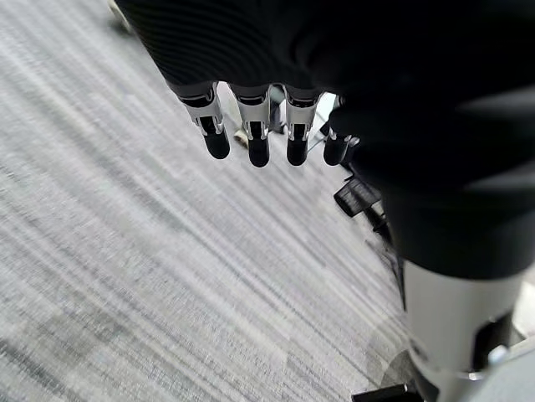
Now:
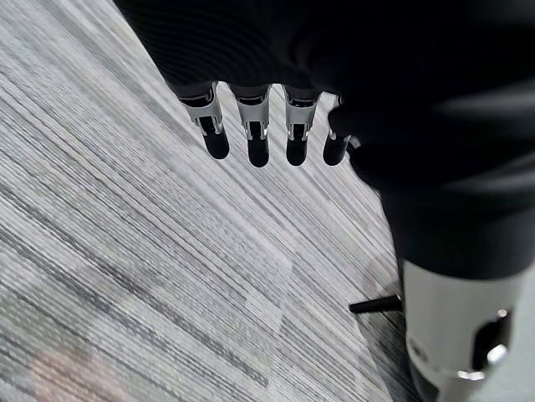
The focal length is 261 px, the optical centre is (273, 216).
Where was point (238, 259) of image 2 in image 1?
[226, 361]
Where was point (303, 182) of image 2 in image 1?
[296, 250]
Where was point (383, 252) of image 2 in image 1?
[385, 318]
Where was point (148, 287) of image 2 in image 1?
out of view
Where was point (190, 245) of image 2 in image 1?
[171, 356]
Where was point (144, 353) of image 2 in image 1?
out of view
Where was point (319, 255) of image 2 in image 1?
[317, 336]
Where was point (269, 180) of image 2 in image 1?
[261, 255]
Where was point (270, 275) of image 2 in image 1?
[262, 375]
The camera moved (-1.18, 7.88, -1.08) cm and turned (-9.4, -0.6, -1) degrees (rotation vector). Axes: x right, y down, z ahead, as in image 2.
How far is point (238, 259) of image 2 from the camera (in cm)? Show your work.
In image 1: (226, 361)
Lens distortion: small
With the camera's turn undone = (226, 361) rotated by (9.4, 0.6, 1) degrees = (230, 308)
Disparity in y = 308 − 259 = 49 px
Pixels from centre = 308 − 216 = 92 px
Depth = (focal length × move down − pixels from centre × move ahead) ÷ disparity = (261 × 7.88 − 92 × (-1.08)) ÷ 49 = (2056.68 − (-99.36)) ÷ 49 = 2156.04 ÷ 49 = 44.0 cm
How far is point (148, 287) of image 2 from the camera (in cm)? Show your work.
In image 1: out of view, so can't triangulate
Estimated depth ≈ 31.3 cm
